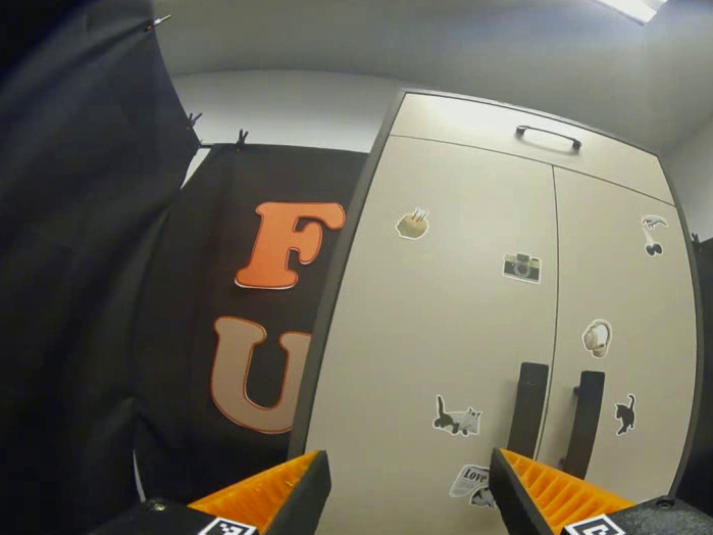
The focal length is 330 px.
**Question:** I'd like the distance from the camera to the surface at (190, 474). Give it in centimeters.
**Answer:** Somewhere near 61.7 centimeters.

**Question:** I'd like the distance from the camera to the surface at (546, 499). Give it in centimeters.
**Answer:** About 7.2 centimeters from the camera.

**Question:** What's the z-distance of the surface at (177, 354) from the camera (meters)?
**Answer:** I'd say 0.721 meters.

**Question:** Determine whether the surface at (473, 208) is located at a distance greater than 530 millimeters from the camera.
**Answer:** No

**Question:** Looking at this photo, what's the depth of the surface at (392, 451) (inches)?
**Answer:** Depth: 10.2 inches.

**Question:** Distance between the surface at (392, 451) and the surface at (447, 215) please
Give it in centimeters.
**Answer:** The distance is about 28.9 centimeters.

